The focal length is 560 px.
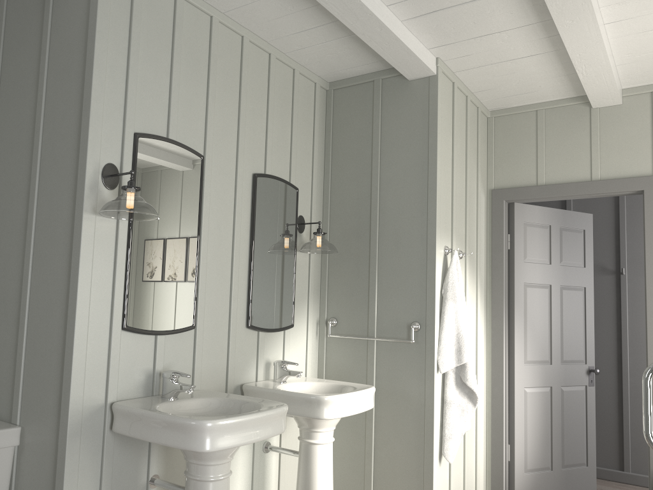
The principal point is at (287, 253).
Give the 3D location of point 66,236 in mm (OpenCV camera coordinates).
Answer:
(-880, -70, 2249)

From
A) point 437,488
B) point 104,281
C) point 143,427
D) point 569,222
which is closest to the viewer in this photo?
point 143,427

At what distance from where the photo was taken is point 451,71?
3452mm

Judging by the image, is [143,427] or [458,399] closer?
[143,427]

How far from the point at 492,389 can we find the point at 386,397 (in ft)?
3.45

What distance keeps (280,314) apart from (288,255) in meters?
0.35

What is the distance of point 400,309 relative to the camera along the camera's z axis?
129 inches

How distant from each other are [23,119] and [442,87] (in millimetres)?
2297

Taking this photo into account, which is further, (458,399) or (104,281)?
(458,399)

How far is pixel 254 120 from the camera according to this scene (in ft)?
10.1

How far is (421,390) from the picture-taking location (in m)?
3.17

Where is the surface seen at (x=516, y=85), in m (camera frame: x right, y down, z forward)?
(1.48, -1.09, 3.64)

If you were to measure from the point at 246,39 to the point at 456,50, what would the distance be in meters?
1.19

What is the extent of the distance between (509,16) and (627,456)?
3.66 m

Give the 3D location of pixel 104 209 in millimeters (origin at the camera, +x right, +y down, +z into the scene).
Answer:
(-688, -167, 2123)

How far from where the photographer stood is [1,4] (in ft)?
8.96

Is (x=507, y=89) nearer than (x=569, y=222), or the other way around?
(x=507, y=89)

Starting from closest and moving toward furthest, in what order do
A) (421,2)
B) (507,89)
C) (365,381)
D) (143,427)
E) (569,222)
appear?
(143,427), (421,2), (365,381), (507,89), (569,222)

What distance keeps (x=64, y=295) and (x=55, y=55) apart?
3.43 feet

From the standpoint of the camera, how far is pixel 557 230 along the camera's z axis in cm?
416

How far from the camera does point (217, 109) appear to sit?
2.84 m

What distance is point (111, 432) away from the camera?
7.43ft

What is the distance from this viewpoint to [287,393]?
2.71 m
